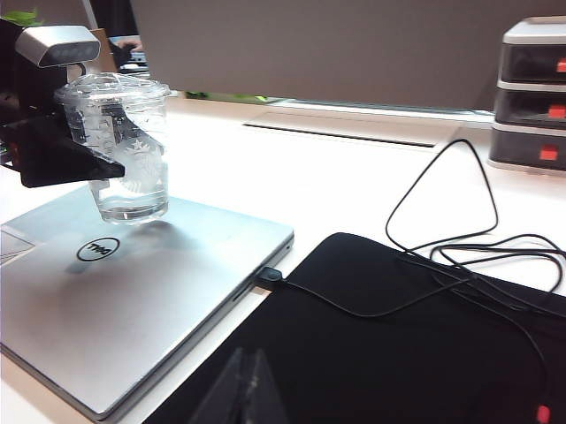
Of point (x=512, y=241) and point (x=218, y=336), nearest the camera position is point (x=218, y=336).
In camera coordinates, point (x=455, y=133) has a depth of 0.63 m.
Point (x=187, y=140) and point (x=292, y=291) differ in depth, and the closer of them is point (x=292, y=291).
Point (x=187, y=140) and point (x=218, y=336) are 0.50 m apart.
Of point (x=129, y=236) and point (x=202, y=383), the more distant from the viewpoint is point (x=129, y=236).
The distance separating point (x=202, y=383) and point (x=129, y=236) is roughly 0.20 m.
